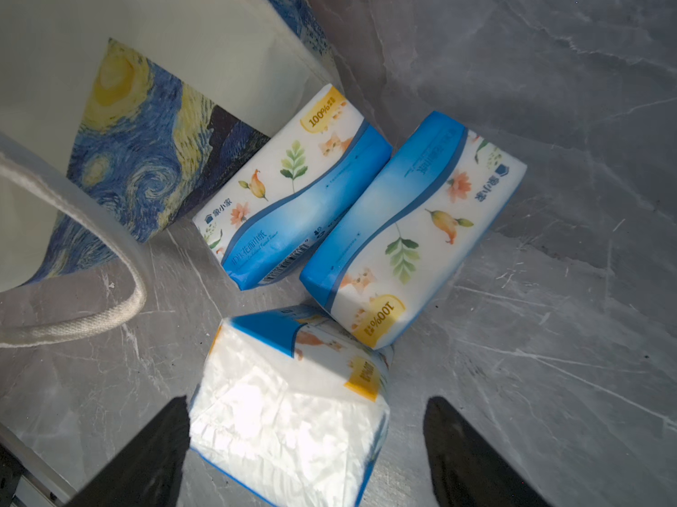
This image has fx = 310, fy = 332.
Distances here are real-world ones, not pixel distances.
* **d(point x=362, y=14, point x=123, y=78):** 260mm
* **which nearer point x=362, y=14 vs point x=276, y=25:** point x=276, y=25
* **point x=520, y=31 depth estimate:** 277mm
* **point x=414, y=12 distance to camera:** 297mm
* **point x=123, y=78 observed depth:** 136mm
* **point x=77, y=450 or point x=360, y=336 nearer camera:** point x=360, y=336
* **Euclidean distance point x=276, y=25 to point x=520, y=31:** 223mm
